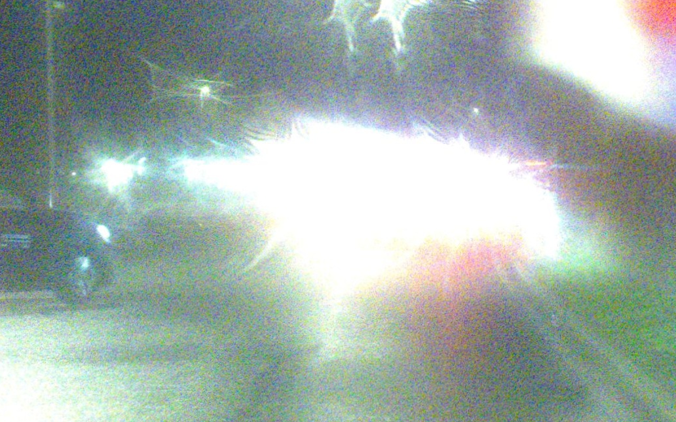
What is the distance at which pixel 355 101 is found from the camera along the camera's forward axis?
77288 mm

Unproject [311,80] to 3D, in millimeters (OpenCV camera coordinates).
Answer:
(-904, -4459, 77068)

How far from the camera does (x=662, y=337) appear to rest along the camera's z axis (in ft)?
59.7

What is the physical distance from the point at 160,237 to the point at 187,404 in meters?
26.6

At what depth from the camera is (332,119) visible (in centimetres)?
7738

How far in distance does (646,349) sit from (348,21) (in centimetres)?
6145

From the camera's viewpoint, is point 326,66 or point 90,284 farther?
point 326,66

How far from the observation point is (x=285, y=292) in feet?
254

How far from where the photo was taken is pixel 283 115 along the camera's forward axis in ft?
253

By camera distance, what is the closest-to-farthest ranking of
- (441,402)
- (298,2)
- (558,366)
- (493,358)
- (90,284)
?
(441,402) < (558,366) < (493,358) < (90,284) < (298,2)

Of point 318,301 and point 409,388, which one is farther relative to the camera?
point 318,301

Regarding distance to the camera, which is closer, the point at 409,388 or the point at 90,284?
the point at 409,388

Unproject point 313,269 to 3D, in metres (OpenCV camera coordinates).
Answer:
(-0.84, 2.02, 77.29)

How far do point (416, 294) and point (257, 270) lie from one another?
18.1ft

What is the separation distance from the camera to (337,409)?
14.4 meters

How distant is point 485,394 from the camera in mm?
15341

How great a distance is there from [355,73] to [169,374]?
60949 mm

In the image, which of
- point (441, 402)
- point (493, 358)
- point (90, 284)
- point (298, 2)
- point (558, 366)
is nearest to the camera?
point (441, 402)

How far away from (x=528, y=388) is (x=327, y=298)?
61315 mm

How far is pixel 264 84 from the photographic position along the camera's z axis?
253 feet

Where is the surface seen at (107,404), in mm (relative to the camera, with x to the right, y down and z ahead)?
(-1469, 1230, 14365)

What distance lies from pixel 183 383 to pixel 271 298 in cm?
6076

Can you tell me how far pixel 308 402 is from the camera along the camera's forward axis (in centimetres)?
1460
